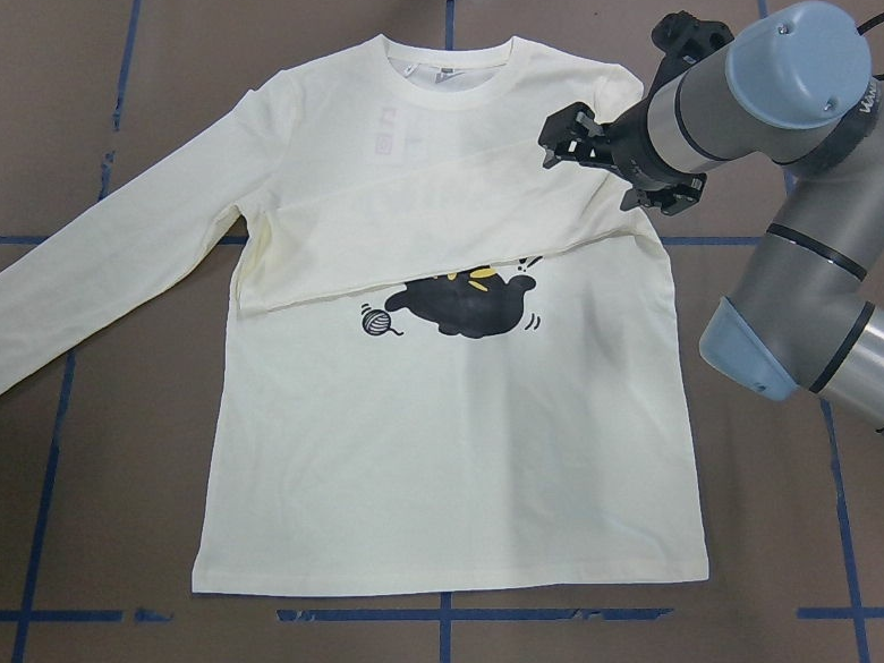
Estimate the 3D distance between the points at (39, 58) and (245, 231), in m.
0.371
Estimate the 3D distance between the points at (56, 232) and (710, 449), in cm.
75.7
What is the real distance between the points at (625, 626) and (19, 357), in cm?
67.8
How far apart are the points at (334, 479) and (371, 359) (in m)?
0.133
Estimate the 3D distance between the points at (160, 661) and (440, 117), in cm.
65.3
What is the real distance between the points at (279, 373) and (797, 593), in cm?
56.4
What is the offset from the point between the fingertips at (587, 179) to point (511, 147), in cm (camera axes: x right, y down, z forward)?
-6.7, -6.7, 15.1
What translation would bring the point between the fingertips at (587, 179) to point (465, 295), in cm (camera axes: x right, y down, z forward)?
-12.2, 11.0, 8.9
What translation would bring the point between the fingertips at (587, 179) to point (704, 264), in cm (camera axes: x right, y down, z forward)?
14.7, 7.5, 10.4
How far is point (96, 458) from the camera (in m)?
0.807
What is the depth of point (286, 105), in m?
0.954
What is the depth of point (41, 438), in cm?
81.9
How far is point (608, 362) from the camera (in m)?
0.847
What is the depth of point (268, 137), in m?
0.932
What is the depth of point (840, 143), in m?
0.520
